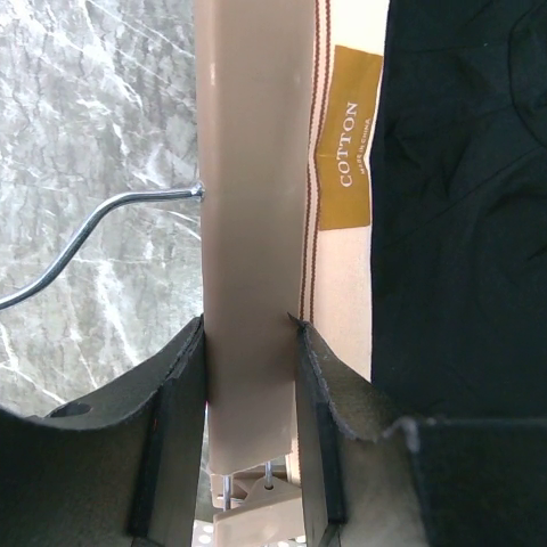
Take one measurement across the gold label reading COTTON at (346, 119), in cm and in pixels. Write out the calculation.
Actual size ≈ 5.6 cm
Opposite edges: (339, 229), (352, 48)
Size in the image = √((352 - 339)² + (229 - 48)²) = 181 px
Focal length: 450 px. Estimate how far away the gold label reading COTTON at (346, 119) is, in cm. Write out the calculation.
Distance = focal length × actual size / size in the image = 450 × 5.6 / 181 = 13.9 cm
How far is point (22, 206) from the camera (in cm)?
26.1
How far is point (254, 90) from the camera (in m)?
0.107
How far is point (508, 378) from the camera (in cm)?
25.0
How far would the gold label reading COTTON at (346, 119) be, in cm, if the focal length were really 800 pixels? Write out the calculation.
Distance = focal length × actual size / size in the image = 800 × 5.6 / 181 = 24.8 cm
